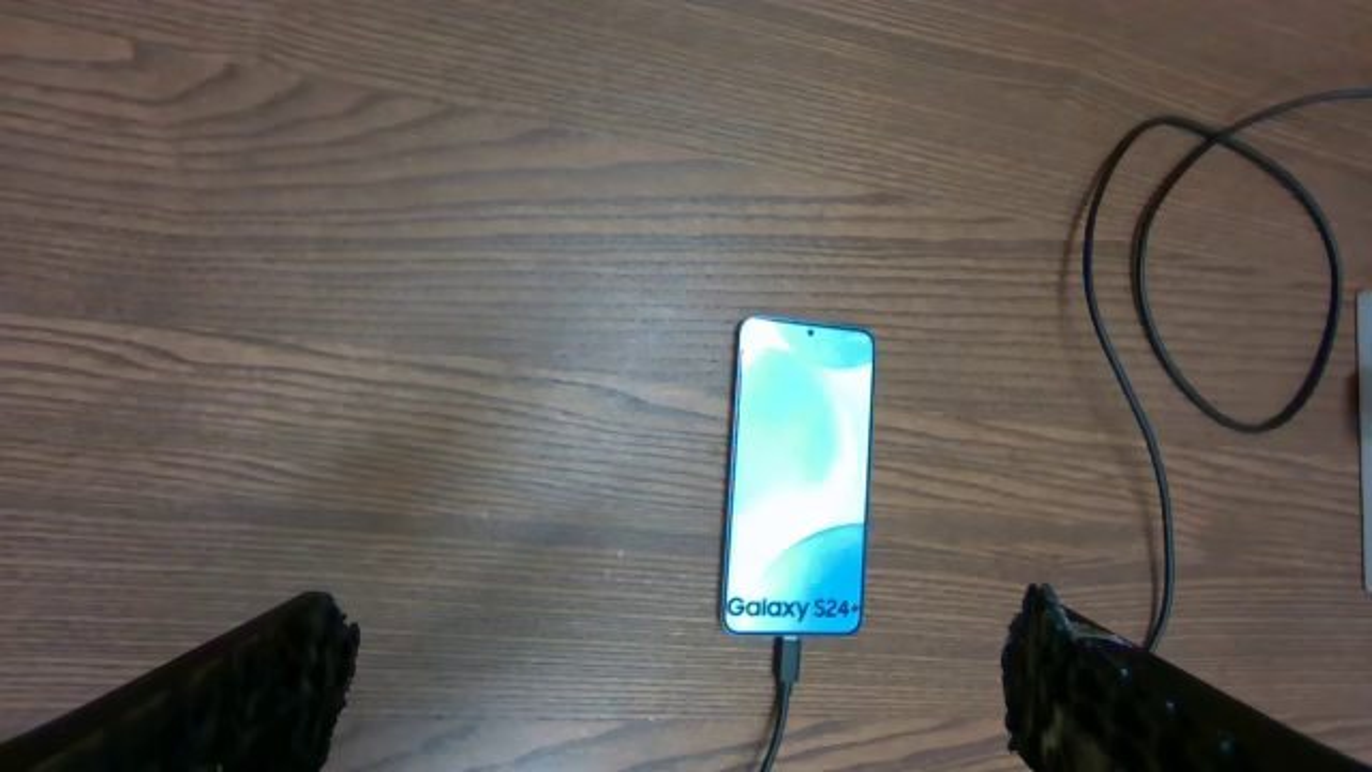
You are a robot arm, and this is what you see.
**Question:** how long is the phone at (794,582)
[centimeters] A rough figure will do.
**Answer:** ~16 cm

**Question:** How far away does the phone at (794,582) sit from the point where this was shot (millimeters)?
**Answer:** ~347 mm

